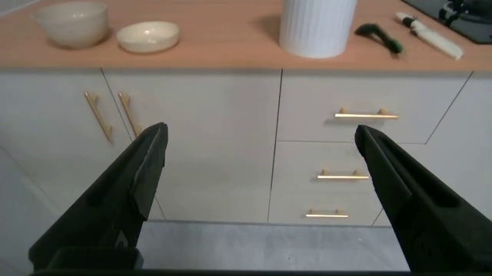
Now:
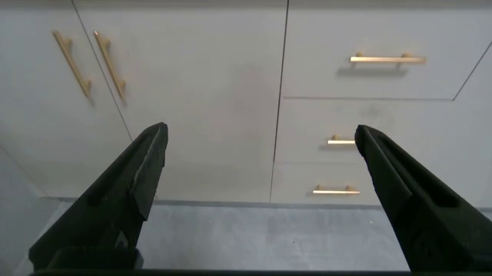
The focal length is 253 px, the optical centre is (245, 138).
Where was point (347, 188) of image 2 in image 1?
[336, 211]
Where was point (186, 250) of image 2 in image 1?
[191, 264]
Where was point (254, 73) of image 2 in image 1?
[254, 122]
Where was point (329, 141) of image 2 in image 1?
[319, 176]
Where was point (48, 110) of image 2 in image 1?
[73, 148]
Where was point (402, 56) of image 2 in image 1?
[379, 112]
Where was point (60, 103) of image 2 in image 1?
[84, 142]
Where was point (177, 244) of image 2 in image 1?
[183, 259]
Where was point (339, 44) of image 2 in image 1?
[325, 102]
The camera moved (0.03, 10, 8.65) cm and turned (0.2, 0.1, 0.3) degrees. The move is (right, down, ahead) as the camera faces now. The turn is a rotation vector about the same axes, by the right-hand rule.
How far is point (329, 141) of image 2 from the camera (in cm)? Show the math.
In image 1: (319, 176)
Lens distortion: small
With the camera's turn undone = (319, 176) rotated by (-0.2, -0.1, -0.3) degrees = (319, 176)
Parallax in y = 176 − 141 = 35 px
Pixels from centre = 176 − 138 = 38 px
Depth = (focal length × move down − pixels from centre × move ahead) ÷ parallax = (253 × 10 − 38 × 8.65) ÷ 35 = (2530 − 328.7) ÷ 35 = 2201.3 ÷ 35 = 62.9 cm
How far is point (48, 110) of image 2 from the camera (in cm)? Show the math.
In image 1: (73, 148)
Lens distortion: small
With the camera's turn undone = (73, 148) rotated by (-0.2, -0.1, -0.3) degrees = (72, 150)
Parallax in y = 150 − 110 = 40 px
Pixels from centre = 150 − 138 = 12 px
Depth = (focal length × move down − pixels from centre × move ahead) ÷ parallax = (253 × 10 − 12 × 8.65) ÷ 40 = (2530 − 103.8) ÷ 40 = 2426.2 ÷ 40 = 60.7 cm
